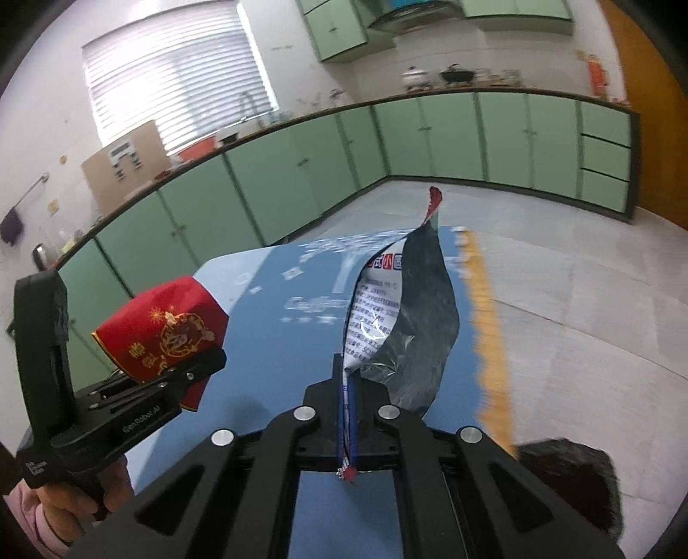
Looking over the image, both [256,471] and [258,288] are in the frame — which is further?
[258,288]

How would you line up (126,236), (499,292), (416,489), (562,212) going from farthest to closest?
(562,212) → (126,236) → (499,292) → (416,489)

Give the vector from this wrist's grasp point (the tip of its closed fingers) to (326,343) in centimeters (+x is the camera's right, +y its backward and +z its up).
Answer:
(-2.0, -14.7, -1.6)

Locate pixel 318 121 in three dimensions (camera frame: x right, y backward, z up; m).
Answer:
(-0.183, -1.599, 1.233)

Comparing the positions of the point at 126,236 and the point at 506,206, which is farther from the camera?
the point at 506,206

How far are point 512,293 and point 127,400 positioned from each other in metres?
1.107

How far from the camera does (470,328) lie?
0.783 ft

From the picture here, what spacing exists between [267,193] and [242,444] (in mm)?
1689

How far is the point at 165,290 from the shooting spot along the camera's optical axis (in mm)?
152

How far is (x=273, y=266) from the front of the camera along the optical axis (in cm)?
43.8

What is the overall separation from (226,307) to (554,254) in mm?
1341

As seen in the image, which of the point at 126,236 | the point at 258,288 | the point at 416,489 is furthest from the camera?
the point at 126,236

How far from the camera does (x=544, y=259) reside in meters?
0.968

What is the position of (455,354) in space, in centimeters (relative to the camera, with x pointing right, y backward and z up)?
(10.1, -22.1, -5.6)

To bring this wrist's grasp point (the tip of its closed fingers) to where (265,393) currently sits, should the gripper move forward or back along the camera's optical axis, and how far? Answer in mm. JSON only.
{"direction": "forward", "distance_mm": 114}

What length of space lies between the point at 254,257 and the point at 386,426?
0.471 meters

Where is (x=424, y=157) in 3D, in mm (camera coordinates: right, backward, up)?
(662, -1907, 1124)

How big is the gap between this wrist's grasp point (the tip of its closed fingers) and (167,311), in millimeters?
121

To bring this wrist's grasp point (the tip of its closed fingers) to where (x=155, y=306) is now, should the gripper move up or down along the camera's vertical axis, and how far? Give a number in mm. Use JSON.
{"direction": "up", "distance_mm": 28}

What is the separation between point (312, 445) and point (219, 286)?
0.444 metres

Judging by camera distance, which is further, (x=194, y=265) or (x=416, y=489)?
(x=194, y=265)

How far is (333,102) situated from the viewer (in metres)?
2.126

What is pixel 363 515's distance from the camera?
13.6 centimetres

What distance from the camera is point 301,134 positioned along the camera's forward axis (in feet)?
5.077

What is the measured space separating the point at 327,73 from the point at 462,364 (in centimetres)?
293.9

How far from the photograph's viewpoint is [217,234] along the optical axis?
55.63 inches

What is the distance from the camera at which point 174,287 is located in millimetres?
157
